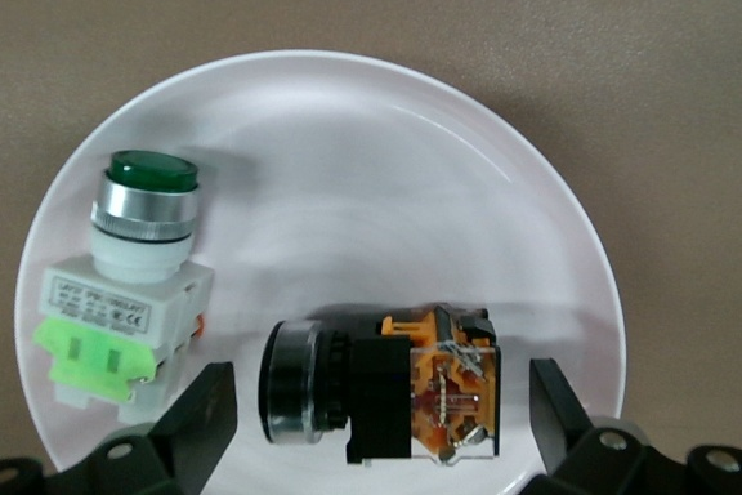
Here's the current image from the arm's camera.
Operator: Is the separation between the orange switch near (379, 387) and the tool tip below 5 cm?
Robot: Yes.
